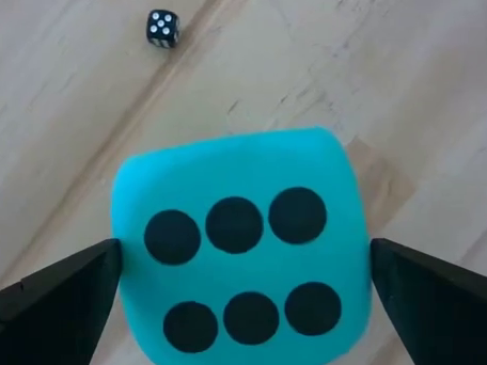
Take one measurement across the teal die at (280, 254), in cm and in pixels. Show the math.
True size ≈ 7.5 cm
Opposite edges: (122, 273), (367, 244)
Size in the image = sqrt((367 - 122)^2 + (273 - 244)^2) = 247 px
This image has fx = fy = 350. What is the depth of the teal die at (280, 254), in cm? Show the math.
Depth = focal length * true size / size in the image = 350 * 7.5 / 247 = 10.6 cm
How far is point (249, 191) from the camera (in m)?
0.102
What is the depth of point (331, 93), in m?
0.177
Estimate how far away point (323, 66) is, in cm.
17.6
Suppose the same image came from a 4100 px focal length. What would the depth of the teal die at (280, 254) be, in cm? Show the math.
Depth = focal length * true size / size in the image = 4100 * 7.5 / 247 = 124.5 cm
